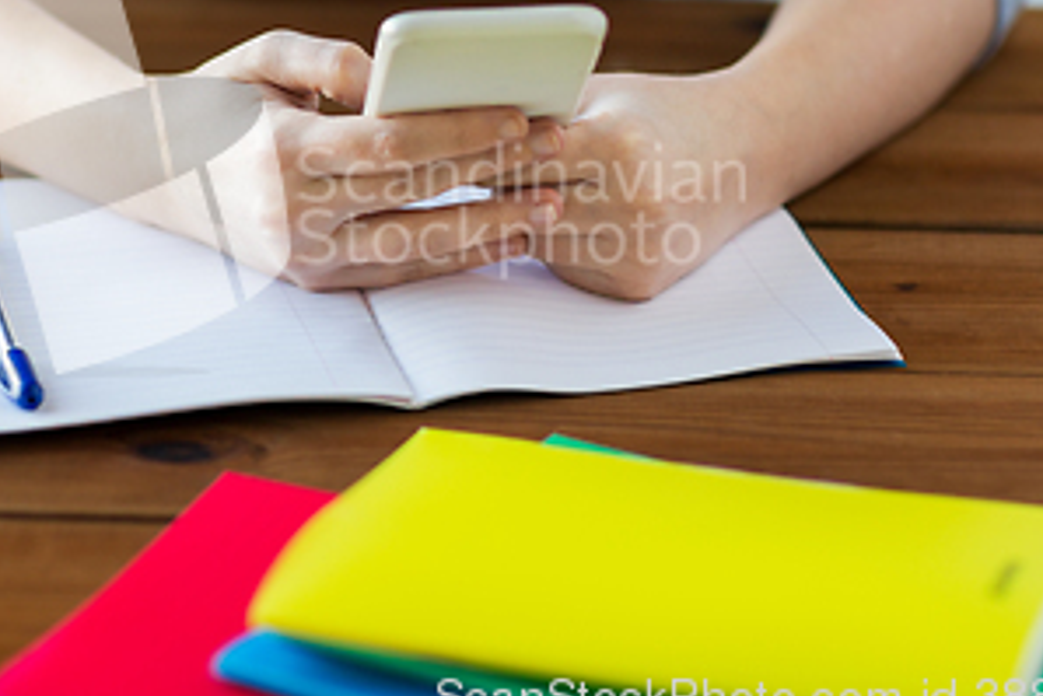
Please determine how far apart the open notebook at <288, 334> and the white smartphone at <488, 61> are. Answer in a sentence.
Answer:
The open notebook at <288, 334> and the white smartphone at <488, 61> sit about 112 mm from each other.
